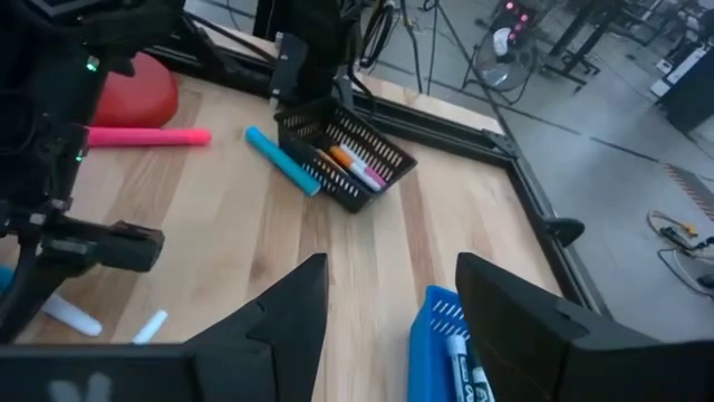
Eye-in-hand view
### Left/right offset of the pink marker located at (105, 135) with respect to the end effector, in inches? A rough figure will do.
left by 10

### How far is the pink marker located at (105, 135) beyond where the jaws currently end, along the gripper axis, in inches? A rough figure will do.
10

